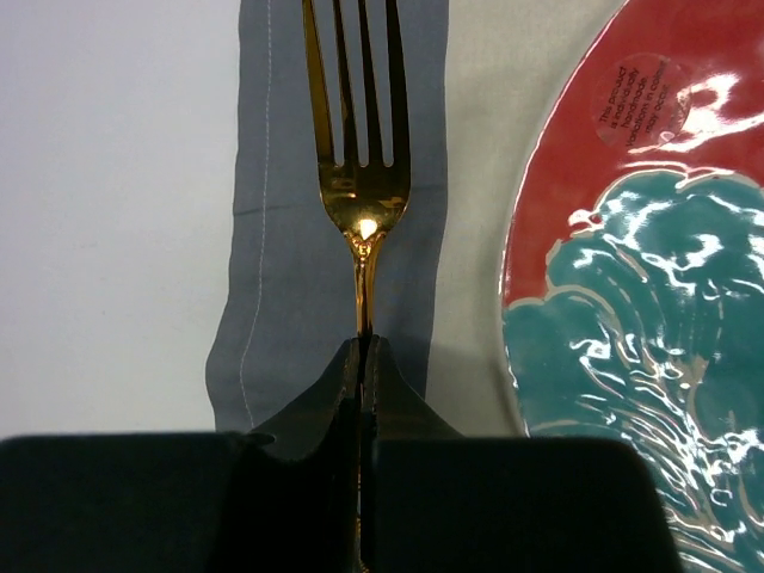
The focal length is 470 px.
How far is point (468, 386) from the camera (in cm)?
15.2
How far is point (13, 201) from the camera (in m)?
0.308
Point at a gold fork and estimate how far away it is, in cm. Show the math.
Pixel: (364, 197)
Edge pixels: (319, 171), (410, 162)
Apparent span = √((410 − 319)² + (171 − 162)²) = 91 px
True span ≈ 2.6 cm
Depth = focal length × true span ÷ apparent span = 470 × 2.6 ÷ 91 = 13.4 cm
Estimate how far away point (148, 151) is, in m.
0.244
